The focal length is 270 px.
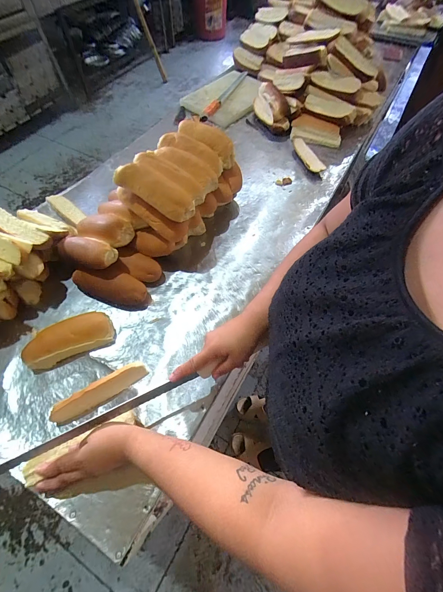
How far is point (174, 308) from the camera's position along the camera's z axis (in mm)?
533

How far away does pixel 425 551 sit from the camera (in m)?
0.13

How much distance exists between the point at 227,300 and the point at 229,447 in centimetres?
84.8

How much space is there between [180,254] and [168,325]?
0.20m

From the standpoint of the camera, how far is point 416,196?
0.644 feet

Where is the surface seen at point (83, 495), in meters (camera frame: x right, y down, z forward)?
(-0.197, 0.285, 0.383)

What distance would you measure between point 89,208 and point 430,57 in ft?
5.62

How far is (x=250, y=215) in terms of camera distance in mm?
677

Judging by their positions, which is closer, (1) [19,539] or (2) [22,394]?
(2) [22,394]

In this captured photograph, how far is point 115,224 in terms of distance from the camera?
0.52 metres

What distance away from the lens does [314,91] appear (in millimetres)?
827

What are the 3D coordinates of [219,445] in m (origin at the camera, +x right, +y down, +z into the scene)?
(-0.010, 0.632, 1.136)

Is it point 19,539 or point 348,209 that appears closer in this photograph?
point 348,209

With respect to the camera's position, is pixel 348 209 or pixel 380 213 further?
pixel 348 209

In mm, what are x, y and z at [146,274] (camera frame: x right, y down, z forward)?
(-152, -44, 542)

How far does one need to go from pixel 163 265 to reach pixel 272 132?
1.909ft

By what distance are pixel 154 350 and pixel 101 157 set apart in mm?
2196

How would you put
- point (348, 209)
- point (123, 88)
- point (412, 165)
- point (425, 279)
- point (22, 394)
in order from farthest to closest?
point (123, 88)
point (22, 394)
point (348, 209)
point (412, 165)
point (425, 279)

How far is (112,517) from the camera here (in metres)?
0.37

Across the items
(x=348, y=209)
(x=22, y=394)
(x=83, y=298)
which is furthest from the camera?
(x=83, y=298)

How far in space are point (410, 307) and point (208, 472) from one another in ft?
0.79

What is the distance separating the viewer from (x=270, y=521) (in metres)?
0.22

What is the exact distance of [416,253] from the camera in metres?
0.19
